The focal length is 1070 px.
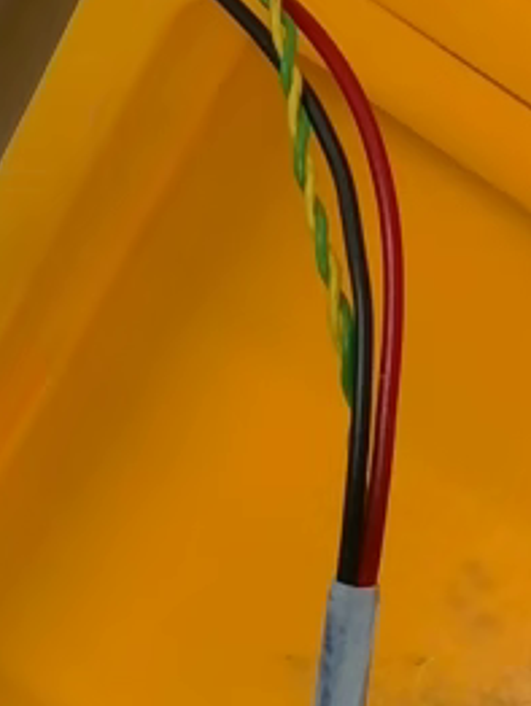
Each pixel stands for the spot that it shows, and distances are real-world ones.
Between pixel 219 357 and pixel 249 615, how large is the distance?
0.080 metres

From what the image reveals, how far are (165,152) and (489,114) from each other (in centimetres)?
10.4

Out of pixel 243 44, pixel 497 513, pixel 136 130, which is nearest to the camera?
pixel 136 130

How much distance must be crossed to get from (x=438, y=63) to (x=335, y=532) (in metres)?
0.153

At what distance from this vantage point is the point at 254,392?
11.37 inches

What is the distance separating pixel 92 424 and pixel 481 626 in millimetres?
122

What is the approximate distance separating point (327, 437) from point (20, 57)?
128mm

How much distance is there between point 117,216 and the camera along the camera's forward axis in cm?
27.1

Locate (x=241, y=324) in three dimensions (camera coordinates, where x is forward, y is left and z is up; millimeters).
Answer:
(283, 6, 8)

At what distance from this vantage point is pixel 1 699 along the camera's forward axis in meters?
0.348

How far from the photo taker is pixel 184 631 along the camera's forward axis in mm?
322

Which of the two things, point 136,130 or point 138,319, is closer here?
point 136,130

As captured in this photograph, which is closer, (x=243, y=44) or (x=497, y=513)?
(x=243, y=44)

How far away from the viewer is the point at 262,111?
0.858ft

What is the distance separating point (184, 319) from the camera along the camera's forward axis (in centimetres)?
28.6

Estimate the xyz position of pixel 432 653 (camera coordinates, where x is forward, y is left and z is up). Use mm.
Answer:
(304, -48, -85)

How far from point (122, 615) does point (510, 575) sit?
0.116 metres

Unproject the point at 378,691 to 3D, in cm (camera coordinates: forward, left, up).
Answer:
(31.2, -3.3, -9.8)

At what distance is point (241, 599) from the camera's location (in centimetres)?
31.3

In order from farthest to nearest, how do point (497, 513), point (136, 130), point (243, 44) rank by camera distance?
point (497, 513)
point (243, 44)
point (136, 130)

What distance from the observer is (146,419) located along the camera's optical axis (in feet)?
0.982

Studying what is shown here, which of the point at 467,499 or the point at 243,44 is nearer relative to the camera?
the point at 243,44

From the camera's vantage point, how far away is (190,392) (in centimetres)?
29.3
